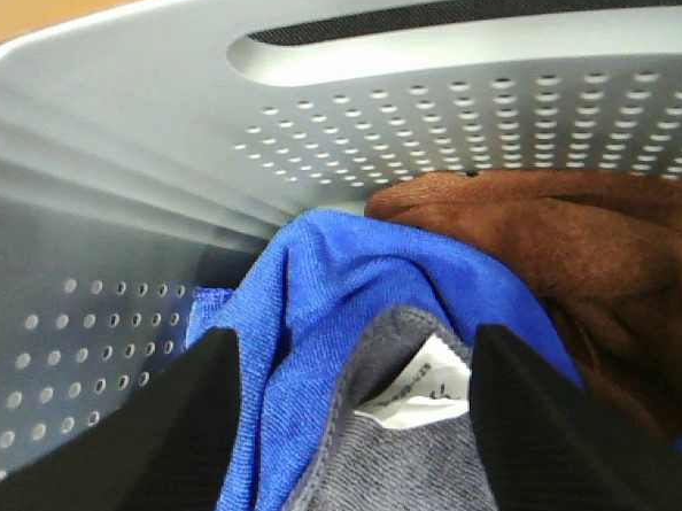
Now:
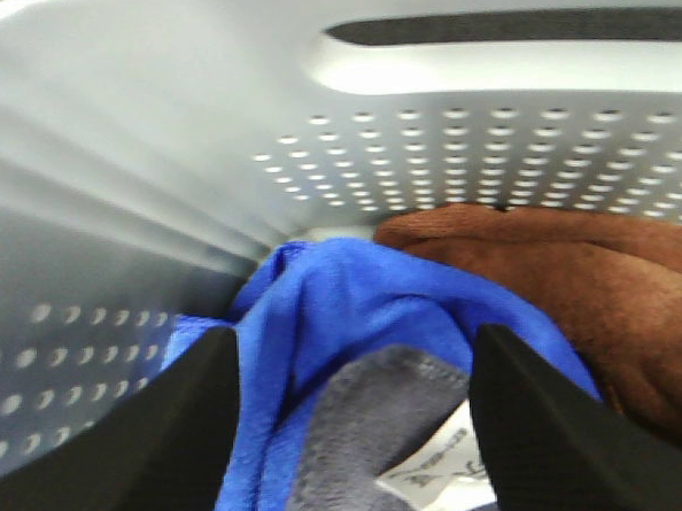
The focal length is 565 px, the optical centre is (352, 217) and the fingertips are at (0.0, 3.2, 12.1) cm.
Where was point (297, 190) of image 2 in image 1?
[285, 172]
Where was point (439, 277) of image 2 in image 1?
[406, 238]
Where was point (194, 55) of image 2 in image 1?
[151, 69]
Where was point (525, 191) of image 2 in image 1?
[482, 155]
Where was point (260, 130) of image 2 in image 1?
[227, 123]
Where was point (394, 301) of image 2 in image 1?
[369, 262]
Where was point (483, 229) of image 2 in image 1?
[454, 193]
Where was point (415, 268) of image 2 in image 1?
[383, 232]
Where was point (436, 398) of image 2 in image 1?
[405, 339]
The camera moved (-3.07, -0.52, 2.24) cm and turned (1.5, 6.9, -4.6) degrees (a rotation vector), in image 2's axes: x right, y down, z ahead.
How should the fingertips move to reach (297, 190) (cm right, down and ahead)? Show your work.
Match in image 1: (285, 172)
Lens distortion: small
Without the rotation = (285, 172) rotated by (-1.5, -6.9, 4.6) degrees = (218, 178)
Parallax in x = 218 - 297 = -79 px
Pixels from centre = 218 - 352 = -134 px
Depth = (focal length × move right - pixels from centre × move ahead) / parallax = (565 × (-3.07) - (-134) × 2.24) / (-79) = (-1734.55 - (-300.16)) / (-79) = -1434.39 / (-79) = 18.2 cm
Right of the camera = (x - centre x) × depth / focal length = (297 - 352) × 18.2 / 565 = -1.8 cm
Down from the camera = (y - centre y) × depth / focal length = (190 - 217) × 18.2 / 565 = -0.9 cm
Offset = (right, down, depth) - fingertips = (-1.8, -0.9, 18.2) - (0.0, 3.2, 12.1) = (-1.8, -4.1, 6.1) cm
Would the fingertips close on that exact spot? no
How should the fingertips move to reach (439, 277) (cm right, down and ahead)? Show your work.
Match in image 1: (406, 238)
Lens distortion: small
Without the rotation = (406, 238) rotated by (-1.5, -6.9, 4.6) degrees = (335, 254)
Parallax in x = 335 - 439 = -104 px
Pixels from centre = 335 - 352 = -17 px
Depth = (focal length × move right - pixels from centre × move ahead) / parallax = (565 × (-3.07) - (-17) × 2.24) / (-104) = (-1734.55 - (-38.08)) / (-104) = -1696.47 / (-104) = 16.3 cm
Right of the camera = (x - centre x) × depth / focal length = (439 - 352) × 16.3 / 565 = 2.5 cm
Down from the camera = (y - centre y) × depth / focal length = (277 - 217) × 16.3 / 565 = 1.7 cm
Offset = (right, down, depth) - fingertips = (2.5, 1.7, 16.3) - (0.0, 3.2, 12.1) = (2.5, -1.5, 4.2) cm
Would the fingertips close on that exact spot? no
